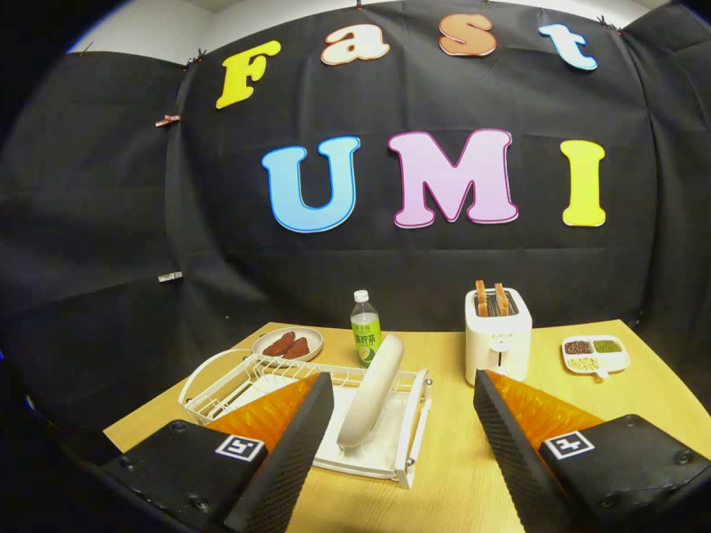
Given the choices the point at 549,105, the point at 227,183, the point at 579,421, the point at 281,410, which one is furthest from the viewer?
the point at 227,183

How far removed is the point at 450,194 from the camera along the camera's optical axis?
2.314 feet

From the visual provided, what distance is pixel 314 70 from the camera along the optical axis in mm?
692

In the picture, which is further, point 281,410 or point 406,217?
point 406,217

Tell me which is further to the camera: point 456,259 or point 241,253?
point 241,253

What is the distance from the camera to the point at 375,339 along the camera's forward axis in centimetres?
59.2

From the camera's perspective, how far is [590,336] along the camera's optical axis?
1.716ft

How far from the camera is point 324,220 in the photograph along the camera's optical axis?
81.4 centimetres

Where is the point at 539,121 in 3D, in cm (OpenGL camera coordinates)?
(48.6, 47.0, -58.6)

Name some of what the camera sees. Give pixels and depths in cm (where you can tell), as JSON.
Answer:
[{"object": "white wire dish rack", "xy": [236, 378]}, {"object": "white toaster", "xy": [496, 334], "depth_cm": 43.9}, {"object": "white plate", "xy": [371, 390]}, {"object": "green-labelled bottle", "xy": [366, 329], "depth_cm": 58.1}, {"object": "wooden bench", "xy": [446, 498]}]

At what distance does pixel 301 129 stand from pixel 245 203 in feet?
1.024

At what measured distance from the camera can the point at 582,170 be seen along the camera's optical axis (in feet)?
1.951

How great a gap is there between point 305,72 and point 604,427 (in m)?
1.024

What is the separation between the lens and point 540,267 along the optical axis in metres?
0.705

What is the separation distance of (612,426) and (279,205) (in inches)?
34.88

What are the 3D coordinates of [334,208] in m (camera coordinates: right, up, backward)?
(-0.063, 0.183, -0.797)

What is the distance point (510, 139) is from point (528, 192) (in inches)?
6.96

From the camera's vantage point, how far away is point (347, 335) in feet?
2.673
